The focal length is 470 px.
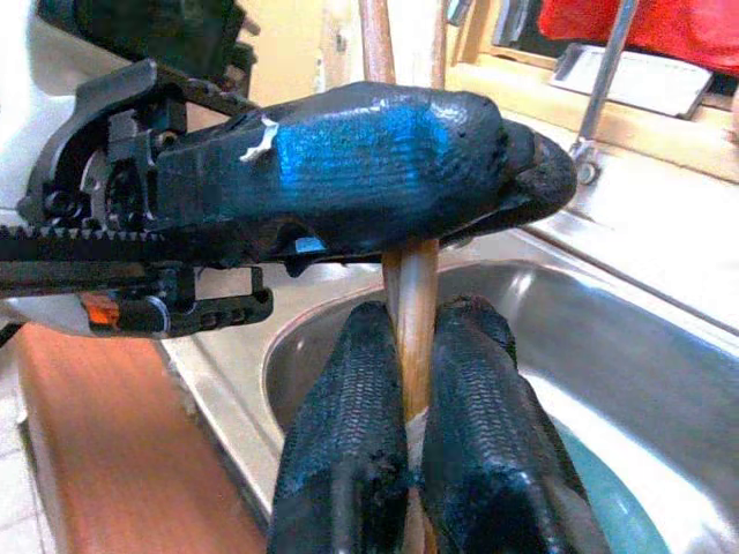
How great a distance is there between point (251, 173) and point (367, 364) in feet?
0.12

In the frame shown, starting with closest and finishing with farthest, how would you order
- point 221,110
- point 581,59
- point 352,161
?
1. point 352,161
2. point 221,110
3. point 581,59

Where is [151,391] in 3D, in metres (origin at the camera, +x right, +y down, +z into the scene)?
(-0.127, 0.071, 0.274)

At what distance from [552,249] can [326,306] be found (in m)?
0.30

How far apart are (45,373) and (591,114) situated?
1.788 feet

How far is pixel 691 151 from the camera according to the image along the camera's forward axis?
1.584 feet

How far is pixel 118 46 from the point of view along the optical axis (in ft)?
0.39

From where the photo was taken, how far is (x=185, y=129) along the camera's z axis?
0.334ft

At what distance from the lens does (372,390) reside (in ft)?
0.22

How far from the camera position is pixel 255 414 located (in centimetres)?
26.9

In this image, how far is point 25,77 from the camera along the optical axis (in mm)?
105

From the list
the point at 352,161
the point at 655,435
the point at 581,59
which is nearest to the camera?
the point at 352,161

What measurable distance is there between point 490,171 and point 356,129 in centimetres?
2.1

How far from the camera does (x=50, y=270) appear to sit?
8.6cm

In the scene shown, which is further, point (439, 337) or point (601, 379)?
point (601, 379)

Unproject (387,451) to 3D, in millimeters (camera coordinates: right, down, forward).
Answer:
(3, 23, 60)

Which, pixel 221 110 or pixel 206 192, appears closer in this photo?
pixel 206 192

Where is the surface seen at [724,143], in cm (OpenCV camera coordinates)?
(35.6, -12.8, 46.2)

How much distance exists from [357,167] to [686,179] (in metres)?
0.54

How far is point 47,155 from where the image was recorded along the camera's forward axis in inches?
4.02

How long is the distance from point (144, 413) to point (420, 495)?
0.24 m

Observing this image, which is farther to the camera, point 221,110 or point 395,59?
point 221,110

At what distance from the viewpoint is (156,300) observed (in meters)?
0.10
